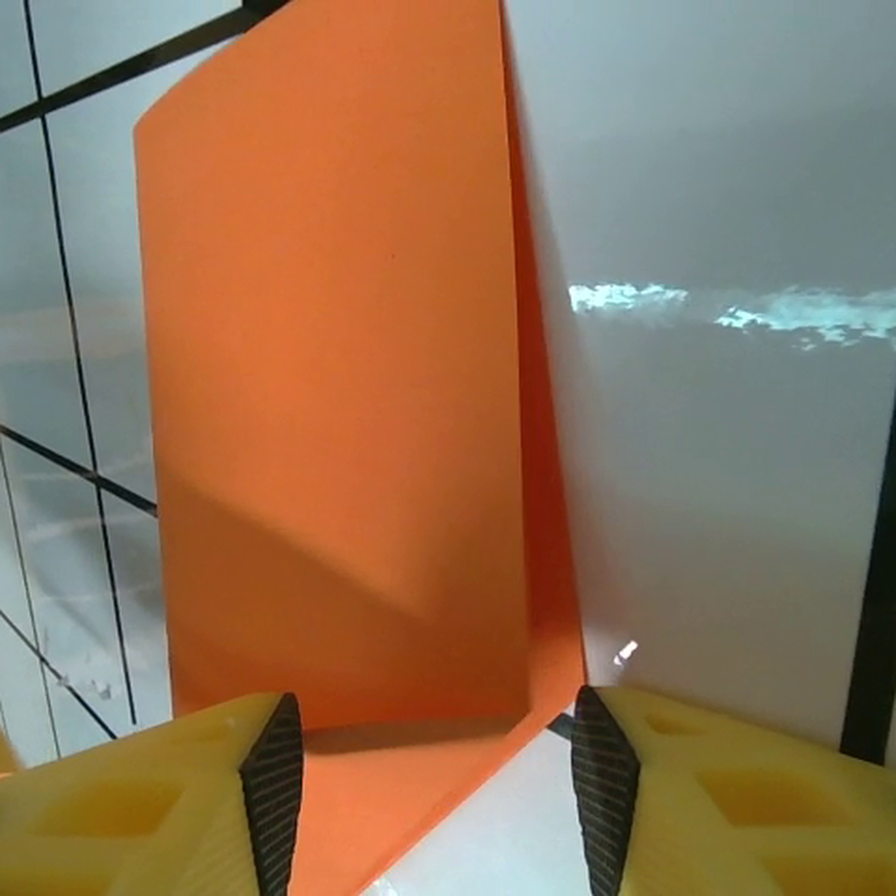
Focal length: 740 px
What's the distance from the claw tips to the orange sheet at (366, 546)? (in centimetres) Distance from the fingertips to the orange sheet: 3.2 cm.
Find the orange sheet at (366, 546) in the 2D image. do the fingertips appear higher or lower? The fingertips are lower in the 2D image.
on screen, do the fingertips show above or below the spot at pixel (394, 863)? The fingertips appear above the spot at pixel (394, 863) in the image.
